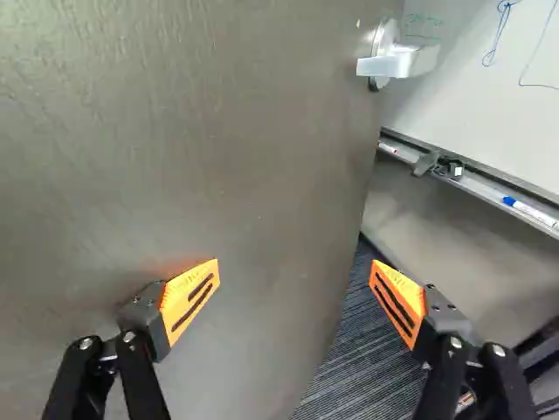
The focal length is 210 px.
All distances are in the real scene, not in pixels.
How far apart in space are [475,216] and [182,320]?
3.310ft

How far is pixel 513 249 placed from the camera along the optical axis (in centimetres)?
68.0

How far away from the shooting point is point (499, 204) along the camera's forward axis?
0.56 m

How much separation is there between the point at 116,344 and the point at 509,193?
841 millimetres

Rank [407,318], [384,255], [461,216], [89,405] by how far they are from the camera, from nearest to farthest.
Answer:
1. [89,405]
2. [407,318]
3. [461,216]
4. [384,255]

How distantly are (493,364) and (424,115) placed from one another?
0.88 m

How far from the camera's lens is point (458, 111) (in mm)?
635

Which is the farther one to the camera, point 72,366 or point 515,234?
point 515,234

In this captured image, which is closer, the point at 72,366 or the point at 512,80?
the point at 72,366

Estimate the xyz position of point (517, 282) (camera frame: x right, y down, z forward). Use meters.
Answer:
(0.793, 0.218, 0.688)

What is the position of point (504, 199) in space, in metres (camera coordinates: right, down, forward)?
(0.594, -0.051, 0.552)

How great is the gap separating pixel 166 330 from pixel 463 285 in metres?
1.14

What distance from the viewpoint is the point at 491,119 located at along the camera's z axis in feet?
1.84

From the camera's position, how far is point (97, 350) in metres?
0.10

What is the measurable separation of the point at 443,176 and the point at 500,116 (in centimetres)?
20.6

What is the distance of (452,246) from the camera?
88.6 centimetres

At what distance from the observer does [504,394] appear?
0.08 metres

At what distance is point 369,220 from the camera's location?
1.38 meters

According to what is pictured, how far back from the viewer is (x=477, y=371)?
9.9cm

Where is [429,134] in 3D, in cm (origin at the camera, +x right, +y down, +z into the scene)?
(51.4, -30.5, 74.3)

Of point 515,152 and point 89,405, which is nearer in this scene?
point 89,405

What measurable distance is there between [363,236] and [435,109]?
875mm

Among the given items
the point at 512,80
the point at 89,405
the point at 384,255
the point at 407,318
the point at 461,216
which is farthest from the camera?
the point at 384,255
